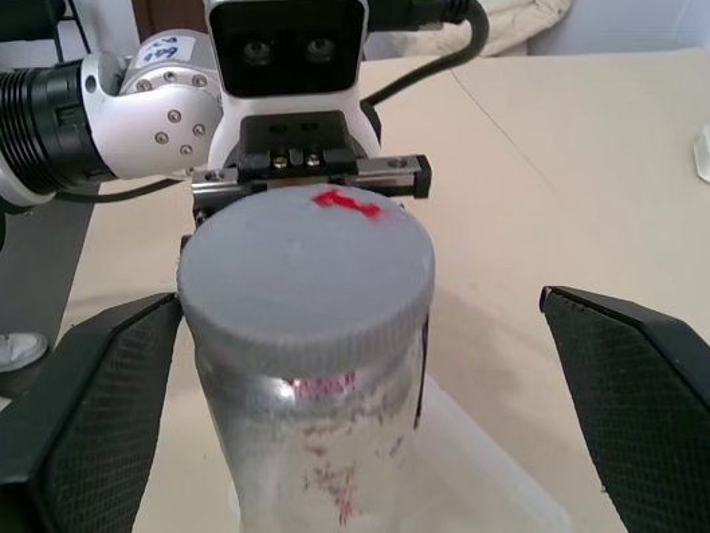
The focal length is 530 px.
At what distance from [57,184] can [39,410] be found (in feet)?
0.709

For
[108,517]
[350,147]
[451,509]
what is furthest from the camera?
[451,509]

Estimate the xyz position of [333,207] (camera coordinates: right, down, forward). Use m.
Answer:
(-0.005, -0.013, 0.113)

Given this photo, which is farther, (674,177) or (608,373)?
(674,177)

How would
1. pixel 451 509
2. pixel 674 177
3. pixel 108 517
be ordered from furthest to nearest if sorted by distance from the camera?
1. pixel 674 177
2. pixel 451 509
3. pixel 108 517

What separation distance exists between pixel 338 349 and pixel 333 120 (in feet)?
0.353

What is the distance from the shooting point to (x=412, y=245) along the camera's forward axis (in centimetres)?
10.4

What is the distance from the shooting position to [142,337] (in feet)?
0.260

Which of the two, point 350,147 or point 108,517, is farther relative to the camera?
point 350,147

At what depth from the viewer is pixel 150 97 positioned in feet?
0.727

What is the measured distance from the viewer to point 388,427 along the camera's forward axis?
0.105 m

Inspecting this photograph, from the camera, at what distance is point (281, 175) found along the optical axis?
0.161 m

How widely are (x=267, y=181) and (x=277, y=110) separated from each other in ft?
0.097

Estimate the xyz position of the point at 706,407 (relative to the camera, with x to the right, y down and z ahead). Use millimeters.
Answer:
(41, 17, 65)

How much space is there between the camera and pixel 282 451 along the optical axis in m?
0.098

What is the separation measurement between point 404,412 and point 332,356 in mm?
29

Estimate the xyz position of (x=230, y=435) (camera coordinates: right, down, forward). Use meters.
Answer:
(-0.024, 0.032, 0.102)

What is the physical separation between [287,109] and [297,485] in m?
0.120

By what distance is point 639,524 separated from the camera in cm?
7.7

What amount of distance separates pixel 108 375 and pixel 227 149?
0.439 ft

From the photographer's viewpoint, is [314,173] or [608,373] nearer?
[608,373]

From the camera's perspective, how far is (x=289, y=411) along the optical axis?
9.2 centimetres

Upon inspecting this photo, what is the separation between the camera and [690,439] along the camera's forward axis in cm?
6.7
